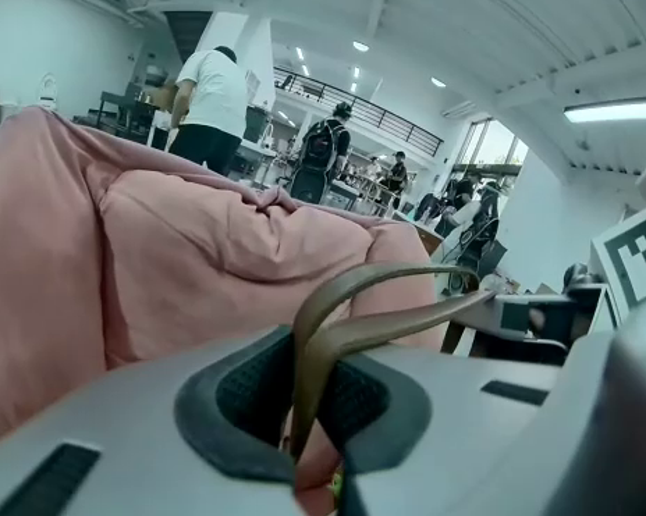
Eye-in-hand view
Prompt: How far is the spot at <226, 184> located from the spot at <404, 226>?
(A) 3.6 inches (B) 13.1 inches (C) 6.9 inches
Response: (B) 13.1 inches

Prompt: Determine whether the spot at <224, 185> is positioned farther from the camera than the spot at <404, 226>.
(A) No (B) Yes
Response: (A) No

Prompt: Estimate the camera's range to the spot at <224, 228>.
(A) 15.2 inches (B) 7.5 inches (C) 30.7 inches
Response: (B) 7.5 inches

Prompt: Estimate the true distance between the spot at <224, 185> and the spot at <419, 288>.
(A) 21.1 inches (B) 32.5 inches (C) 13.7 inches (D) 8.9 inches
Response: (C) 13.7 inches

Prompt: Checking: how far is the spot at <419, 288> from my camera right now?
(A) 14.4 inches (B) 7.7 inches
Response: (A) 14.4 inches

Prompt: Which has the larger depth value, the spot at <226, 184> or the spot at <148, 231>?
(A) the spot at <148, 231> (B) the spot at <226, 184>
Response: (B) the spot at <226, 184>

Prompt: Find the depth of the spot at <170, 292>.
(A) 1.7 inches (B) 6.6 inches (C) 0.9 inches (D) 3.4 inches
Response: (B) 6.6 inches

